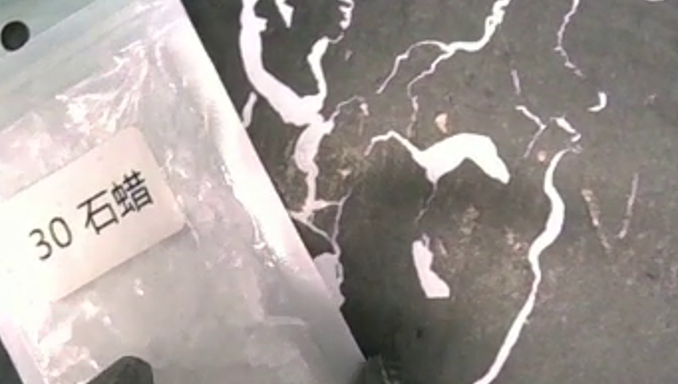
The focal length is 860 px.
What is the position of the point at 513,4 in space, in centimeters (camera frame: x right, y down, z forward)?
(3.0, -3.2, 15.5)

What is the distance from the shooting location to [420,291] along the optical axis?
15.2 centimetres

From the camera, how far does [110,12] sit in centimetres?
15.3

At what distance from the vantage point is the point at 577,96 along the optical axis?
0.154 meters

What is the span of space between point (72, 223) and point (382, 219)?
55 mm

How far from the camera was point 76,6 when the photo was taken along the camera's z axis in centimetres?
15.3

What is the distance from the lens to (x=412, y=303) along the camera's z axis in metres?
0.152

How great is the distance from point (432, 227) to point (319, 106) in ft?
0.096

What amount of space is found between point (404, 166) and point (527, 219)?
0.077ft

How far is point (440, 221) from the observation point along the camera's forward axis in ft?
0.502

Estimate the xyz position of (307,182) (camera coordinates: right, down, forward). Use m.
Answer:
(-0.006, -0.001, 0.154)

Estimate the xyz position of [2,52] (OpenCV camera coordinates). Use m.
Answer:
(-0.060, -0.024, 0.153)

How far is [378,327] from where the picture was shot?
0.152 meters

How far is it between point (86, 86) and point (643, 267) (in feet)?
0.335

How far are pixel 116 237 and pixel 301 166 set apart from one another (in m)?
0.035

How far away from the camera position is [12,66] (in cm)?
15.2

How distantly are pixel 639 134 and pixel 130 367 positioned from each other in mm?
95

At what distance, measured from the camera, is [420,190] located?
15.3 cm
